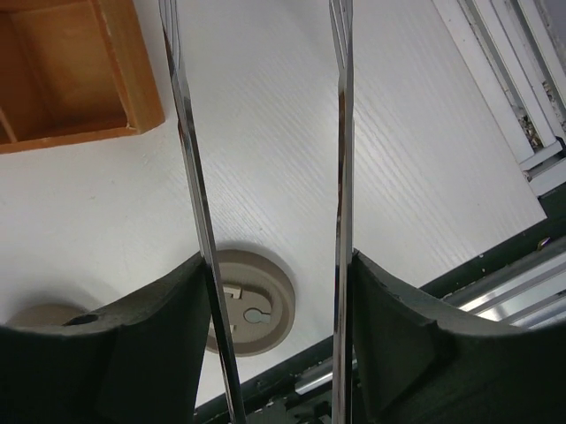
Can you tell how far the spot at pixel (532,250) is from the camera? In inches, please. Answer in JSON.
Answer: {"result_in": 12.8}
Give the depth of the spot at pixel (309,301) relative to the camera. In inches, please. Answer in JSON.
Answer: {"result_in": 13.4}
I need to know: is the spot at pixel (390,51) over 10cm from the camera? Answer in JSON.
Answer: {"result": true}
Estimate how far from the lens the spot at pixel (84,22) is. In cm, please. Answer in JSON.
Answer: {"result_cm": 23.8}
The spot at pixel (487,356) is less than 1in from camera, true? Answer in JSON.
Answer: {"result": false}
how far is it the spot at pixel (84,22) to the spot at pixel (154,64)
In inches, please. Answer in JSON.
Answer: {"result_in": 2.0}
